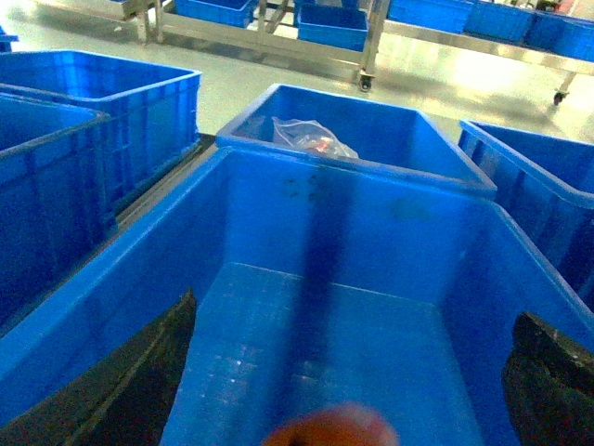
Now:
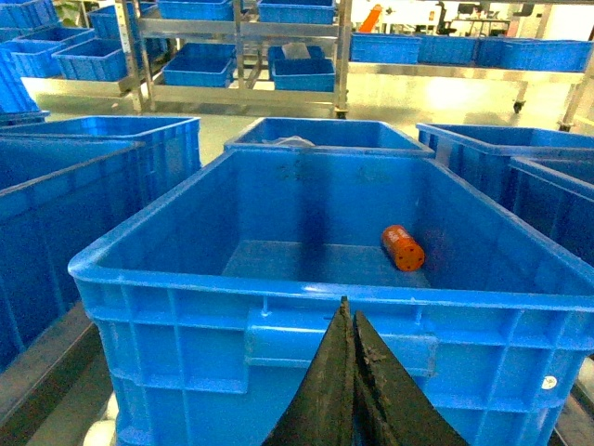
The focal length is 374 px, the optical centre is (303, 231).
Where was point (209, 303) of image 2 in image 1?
out of view
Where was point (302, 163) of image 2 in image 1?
[318, 179]
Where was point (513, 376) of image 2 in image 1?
out of view
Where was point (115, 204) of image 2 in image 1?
[55, 206]
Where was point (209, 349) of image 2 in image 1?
out of view
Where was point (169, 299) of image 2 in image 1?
out of view
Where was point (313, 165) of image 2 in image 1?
[334, 185]
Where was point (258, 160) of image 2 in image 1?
[261, 166]
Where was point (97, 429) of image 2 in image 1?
out of view
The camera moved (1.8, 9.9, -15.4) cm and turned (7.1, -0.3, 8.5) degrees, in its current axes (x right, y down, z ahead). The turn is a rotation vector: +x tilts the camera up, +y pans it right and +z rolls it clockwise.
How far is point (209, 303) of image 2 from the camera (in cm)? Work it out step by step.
In image 1: out of view, so can't triangulate
Estimated depth ≈ 20.7 cm
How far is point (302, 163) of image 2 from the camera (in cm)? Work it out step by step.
In image 1: (318, 179)
Lens distortion: small
Without the rotation = (318, 179) rotated by (-7.1, 0.3, -8.5) degrees = (315, 224)
Shift in y = 224 - 163 = 61 px
Pixels from centre = 224 - 231 = -7 px
Depth = (focal length * move down - pixels from centre * move ahead) / shift = (374 * 9.9 - (-7) * (-15.4)) / 61 = (3702.6 - 107.8) / 61 = 3594.8 / 61 = 58.9 cm
